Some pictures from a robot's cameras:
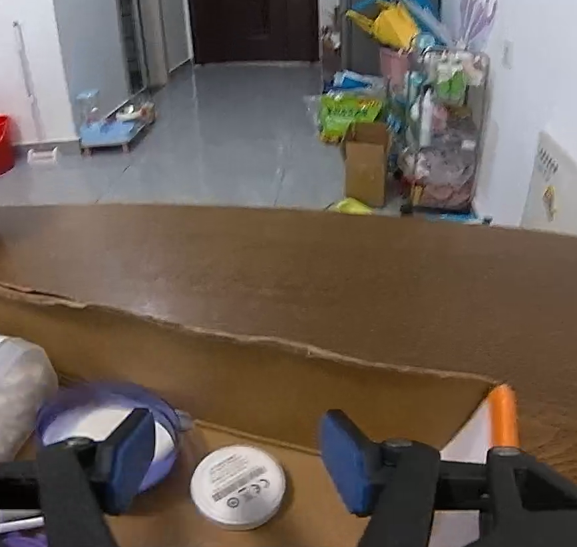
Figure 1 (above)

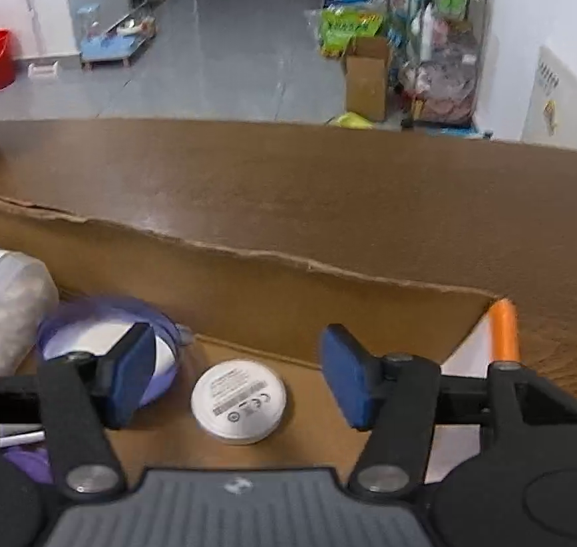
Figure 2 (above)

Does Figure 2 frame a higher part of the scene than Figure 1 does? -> No
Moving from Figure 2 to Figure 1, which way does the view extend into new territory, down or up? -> Up
